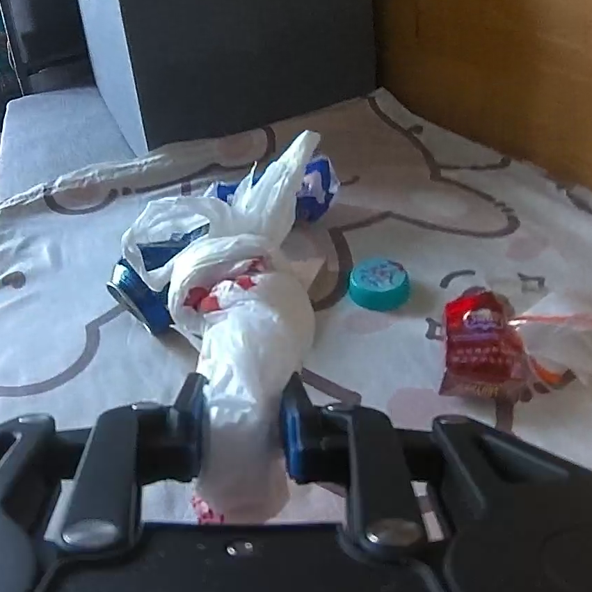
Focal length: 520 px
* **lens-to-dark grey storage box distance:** 58.0 cm
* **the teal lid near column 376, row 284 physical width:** 4.8 cm
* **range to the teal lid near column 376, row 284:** 39.8 cm
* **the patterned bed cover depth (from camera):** 44.2 cm
